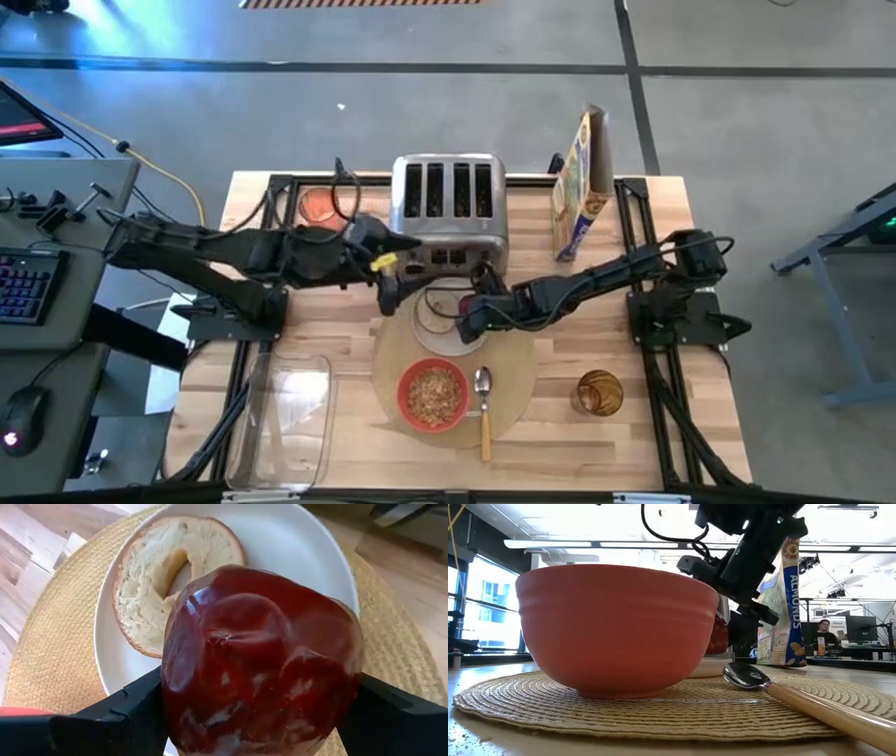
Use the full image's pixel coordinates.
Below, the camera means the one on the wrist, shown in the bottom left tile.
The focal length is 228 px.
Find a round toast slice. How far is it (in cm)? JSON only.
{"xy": [164, 581], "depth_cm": 16.6}
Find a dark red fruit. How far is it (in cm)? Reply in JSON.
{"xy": [260, 661], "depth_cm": 6.2}
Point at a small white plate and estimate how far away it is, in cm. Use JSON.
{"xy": [294, 539], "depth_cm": 14.9}
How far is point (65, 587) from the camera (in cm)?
22.9
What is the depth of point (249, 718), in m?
0.065
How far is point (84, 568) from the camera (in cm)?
22.4
